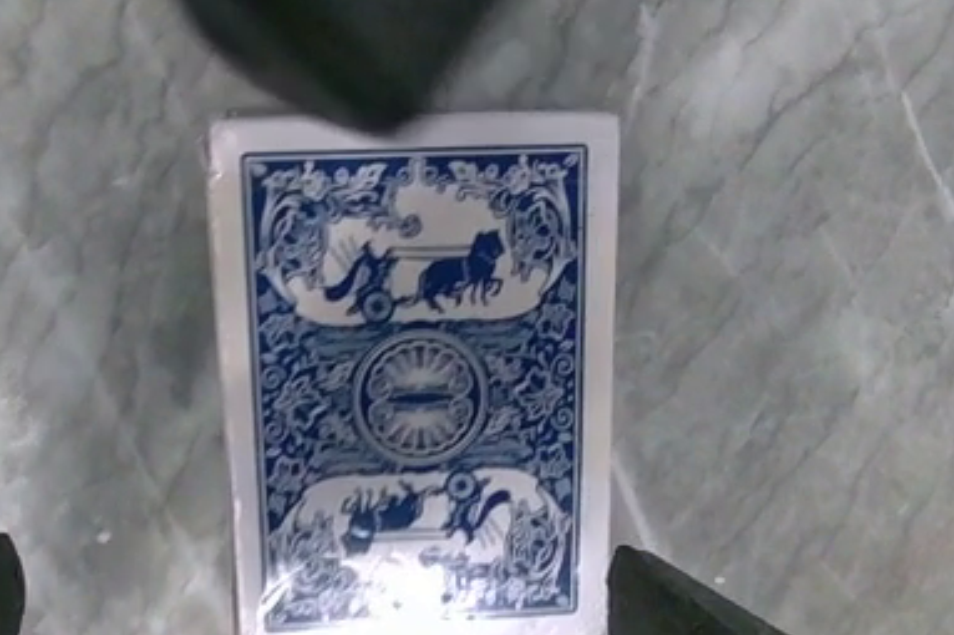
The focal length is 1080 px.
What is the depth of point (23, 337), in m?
0.188
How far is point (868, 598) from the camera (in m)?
0.216
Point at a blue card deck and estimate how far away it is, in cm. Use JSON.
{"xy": [412, 250], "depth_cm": 17.1}
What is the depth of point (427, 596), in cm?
18.7
